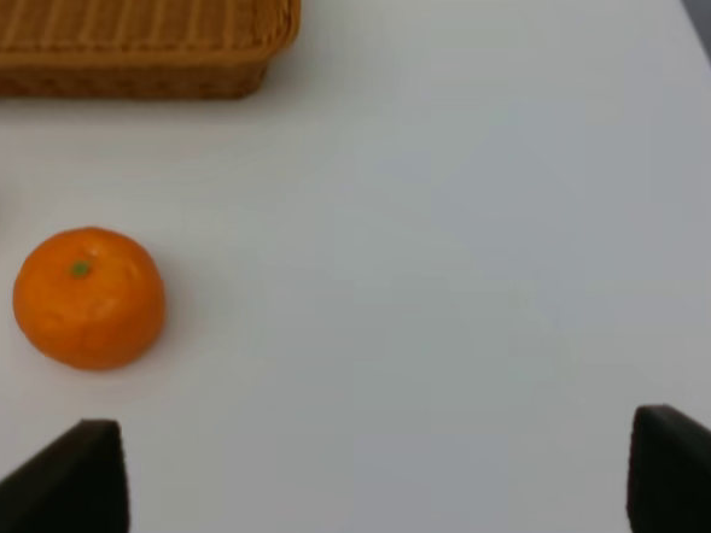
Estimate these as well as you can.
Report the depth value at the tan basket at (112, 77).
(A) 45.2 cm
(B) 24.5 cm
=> A
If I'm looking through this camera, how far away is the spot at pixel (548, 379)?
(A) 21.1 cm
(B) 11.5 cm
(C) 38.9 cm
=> C
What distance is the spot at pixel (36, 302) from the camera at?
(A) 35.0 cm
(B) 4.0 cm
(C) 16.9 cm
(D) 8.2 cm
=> A
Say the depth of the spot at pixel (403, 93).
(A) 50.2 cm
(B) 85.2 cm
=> A
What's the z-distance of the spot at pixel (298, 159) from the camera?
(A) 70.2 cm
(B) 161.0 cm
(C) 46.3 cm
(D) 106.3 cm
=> C
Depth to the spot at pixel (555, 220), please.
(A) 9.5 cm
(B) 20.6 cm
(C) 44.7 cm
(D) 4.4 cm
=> C
